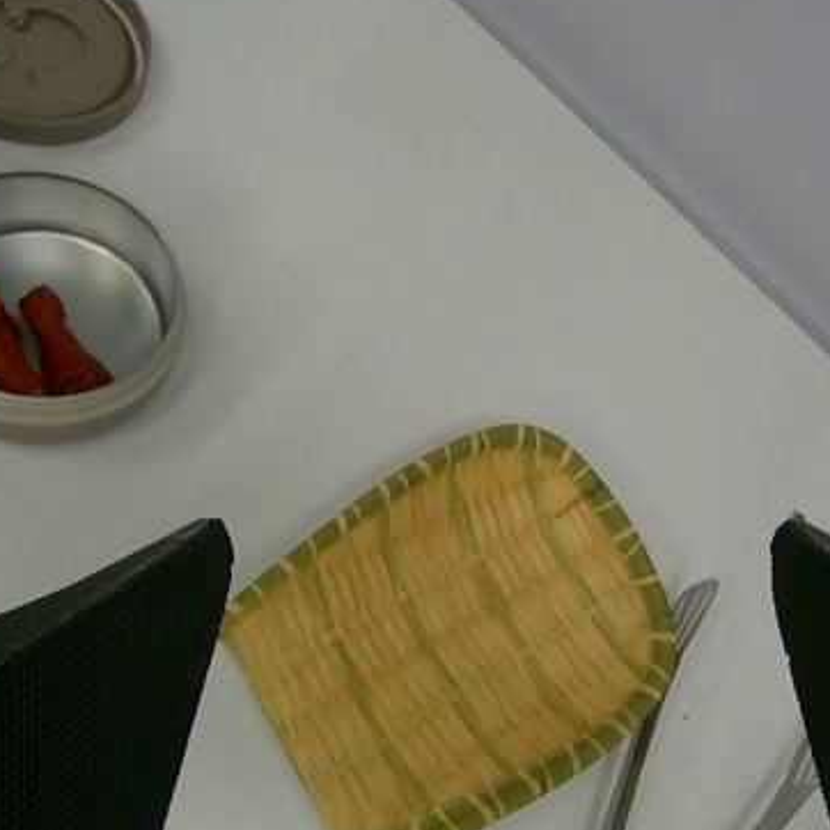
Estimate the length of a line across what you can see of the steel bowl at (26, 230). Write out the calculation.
True size ≈ 11.8 cm
Opposite edges: (34, 173), (34, 436)
Size in pixels = 436 - 173 = 263 px
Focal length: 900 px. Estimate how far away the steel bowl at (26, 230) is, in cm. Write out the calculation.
Distance from the camera = focal length · true size / size in pixels = 900 · 11.8 / 263 = 40.4 cm
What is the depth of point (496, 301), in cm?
53.5
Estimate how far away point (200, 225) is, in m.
0.469
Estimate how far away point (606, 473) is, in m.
0.525
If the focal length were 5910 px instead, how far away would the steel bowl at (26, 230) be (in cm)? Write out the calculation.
Distance from the camera = focal length · true size / size in pixels = 5910 · 11.8 / 263 = 265.2 cm
